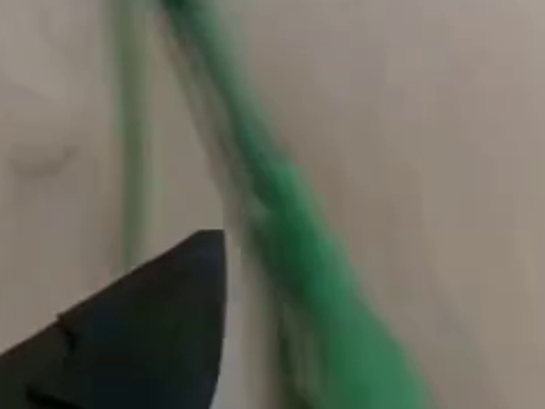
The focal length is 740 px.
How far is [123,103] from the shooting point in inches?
6.61

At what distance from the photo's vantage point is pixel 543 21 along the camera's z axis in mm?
180

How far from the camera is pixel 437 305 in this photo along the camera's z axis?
0.19 metres

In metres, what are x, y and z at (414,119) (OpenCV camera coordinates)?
(0.035, -0.021, 0.179)

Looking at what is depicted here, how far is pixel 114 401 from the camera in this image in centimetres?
6.6

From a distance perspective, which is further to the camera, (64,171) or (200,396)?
(64,171)

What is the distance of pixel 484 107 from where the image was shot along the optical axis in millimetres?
181

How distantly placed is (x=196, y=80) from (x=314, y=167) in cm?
3.5

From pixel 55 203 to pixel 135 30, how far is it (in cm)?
4.3

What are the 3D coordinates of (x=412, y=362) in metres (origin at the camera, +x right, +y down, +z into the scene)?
(0.036, 0.040, 0.189)

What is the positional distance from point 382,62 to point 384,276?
5.3cm

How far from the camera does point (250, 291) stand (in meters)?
0.18

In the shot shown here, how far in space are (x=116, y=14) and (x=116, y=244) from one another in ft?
0.17

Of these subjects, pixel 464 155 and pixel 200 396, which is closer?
pixel 200 396

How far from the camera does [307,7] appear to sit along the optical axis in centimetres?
17.1

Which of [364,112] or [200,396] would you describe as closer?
[200,396]

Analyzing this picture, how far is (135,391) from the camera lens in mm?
71

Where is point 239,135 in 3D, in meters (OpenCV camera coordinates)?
(-0.007, -0.017, 0.173)

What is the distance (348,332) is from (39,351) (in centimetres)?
12.2

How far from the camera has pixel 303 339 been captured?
0.601 ft

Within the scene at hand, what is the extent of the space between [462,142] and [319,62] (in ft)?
0.14
